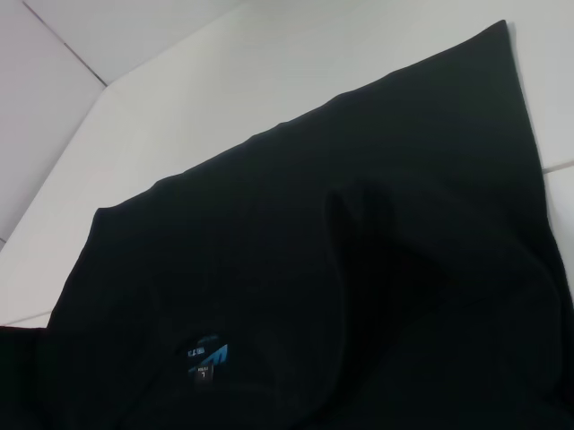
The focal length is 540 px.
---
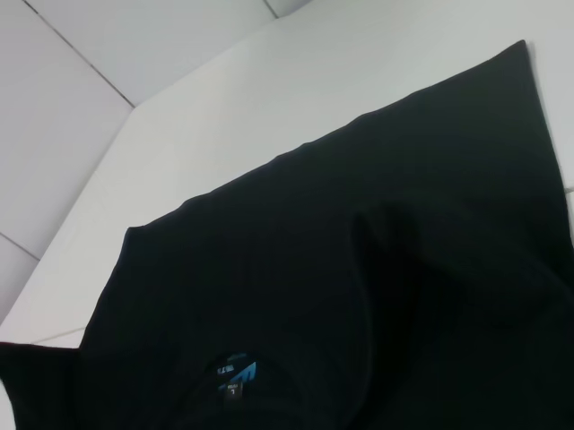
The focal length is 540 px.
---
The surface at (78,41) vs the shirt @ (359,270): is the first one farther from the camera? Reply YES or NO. YES
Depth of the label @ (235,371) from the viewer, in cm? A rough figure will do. around 43 cm
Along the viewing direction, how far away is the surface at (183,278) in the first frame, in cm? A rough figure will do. around 50 cm
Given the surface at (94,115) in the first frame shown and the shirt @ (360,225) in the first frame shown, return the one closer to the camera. the shirt @ (360,225) in the first frame shown
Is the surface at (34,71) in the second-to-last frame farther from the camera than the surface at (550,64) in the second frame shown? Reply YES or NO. YES
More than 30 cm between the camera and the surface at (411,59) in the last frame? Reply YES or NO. YES
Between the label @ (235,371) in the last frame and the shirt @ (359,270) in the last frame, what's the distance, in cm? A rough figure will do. around 13 cm
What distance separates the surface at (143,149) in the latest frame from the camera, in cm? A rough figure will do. around 93 cm
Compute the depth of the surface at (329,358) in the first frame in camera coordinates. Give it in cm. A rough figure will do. around 34 cm
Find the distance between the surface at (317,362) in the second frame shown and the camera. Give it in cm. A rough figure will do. around 38 cm
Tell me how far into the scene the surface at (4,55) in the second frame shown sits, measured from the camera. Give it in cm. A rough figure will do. around 94 cm
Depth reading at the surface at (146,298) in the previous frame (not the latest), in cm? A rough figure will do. around 51 cm
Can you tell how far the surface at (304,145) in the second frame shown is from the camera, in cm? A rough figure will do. around 59 cm
